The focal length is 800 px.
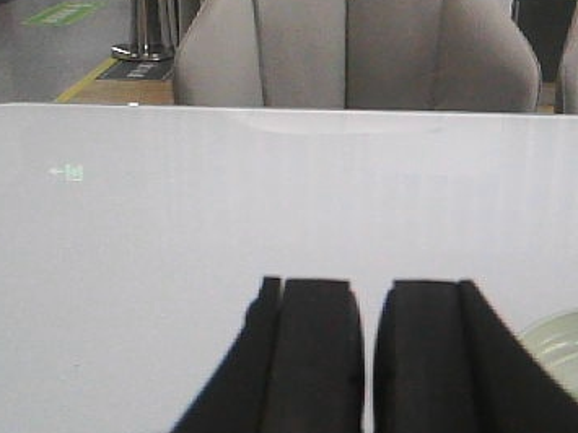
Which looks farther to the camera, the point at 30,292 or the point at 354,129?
the point at 354,129

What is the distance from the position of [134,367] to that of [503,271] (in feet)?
0.817

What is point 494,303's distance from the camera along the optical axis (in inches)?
19.73

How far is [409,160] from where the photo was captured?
2.394 feet

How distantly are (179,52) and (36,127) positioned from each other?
0.893 ft

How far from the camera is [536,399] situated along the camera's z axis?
0.082 metres

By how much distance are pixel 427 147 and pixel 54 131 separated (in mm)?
359

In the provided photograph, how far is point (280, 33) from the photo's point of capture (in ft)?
3.571

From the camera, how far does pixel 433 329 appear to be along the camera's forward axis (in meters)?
0.101

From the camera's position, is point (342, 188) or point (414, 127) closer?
point (342, 188)

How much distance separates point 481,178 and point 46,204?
0.358m

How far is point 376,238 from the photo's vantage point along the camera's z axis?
586 millimetres

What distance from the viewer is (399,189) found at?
66.8 cm

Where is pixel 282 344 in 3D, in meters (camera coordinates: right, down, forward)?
(-0.001, 0.015, 0.097)

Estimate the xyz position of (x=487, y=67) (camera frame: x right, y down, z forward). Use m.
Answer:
(0.265, -0.199, 1.038)

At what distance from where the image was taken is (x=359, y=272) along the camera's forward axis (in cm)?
54.2

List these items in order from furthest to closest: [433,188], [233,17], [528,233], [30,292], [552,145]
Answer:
[233,17]
[552,145]
[433,188]
[528,233]
[30,292]

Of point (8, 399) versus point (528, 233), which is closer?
point (8, 399)

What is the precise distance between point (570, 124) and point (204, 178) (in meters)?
0.397

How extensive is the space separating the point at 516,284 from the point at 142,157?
0.365 metres

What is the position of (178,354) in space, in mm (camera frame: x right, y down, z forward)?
(-61, 76, 462)

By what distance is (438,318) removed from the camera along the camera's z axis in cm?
10.3

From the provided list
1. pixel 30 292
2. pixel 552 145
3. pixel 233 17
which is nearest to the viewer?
pixel 30 292
